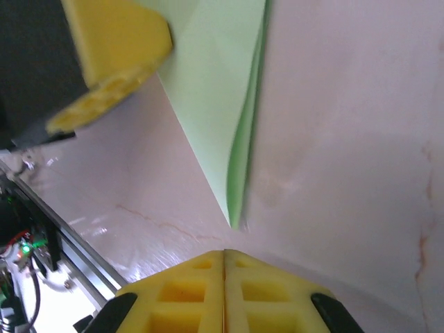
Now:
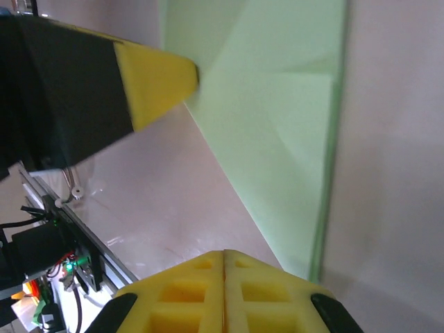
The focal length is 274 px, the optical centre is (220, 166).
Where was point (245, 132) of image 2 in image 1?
[185, 48]
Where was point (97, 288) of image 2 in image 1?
[54, 268]
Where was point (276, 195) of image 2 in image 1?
[217, 114]
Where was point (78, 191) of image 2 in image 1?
[29, 157]
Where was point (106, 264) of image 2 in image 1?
[64, 241]
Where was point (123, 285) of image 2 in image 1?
[80, 260]
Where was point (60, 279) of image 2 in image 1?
[14, 261]
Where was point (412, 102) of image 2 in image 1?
out of view
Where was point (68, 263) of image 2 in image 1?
[24, 244]
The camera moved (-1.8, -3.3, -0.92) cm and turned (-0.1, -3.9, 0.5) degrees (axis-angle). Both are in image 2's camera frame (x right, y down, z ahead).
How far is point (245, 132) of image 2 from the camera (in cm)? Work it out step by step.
Match in image 1: (185, 48)
Lens distortion: small
Corrected for the turn = (185, 48) rotated by (0.1, 3.9, -0.5) degrees = (203, 48)
Parallax in y = 48 - 132 = -84 px
Pixels from centre = 48 - 166 = -118 px
Depth = (focal length * move down - pixels from centre * move ahead) / parallax = (274 * (-3.3) - (-118) * (-0.92)) / (-84) = (-904.2 - 108.56) / (-84) = -1012.76 / (-84) = 12.1 cm
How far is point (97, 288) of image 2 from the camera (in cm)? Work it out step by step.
Match in image 1: (54, 268)
Lens distortion: small
Corrected for the turn = (54, 268) rotated by (0.1, 3.9, -0.5) degrees = (79, 265)
Parallax in y = 265 - 288 = -23 px
Pixels from centre = 265 - 166 = 99 px
Depth = (focal length * move down - pixels from centre * move ahead) / parallax = (274 * (-3.3) - 99 * (-0.92)) / (-23) = (-904.2 - (-91.08)) / (-23) = -813.12 / (-23) = 35.4 cm
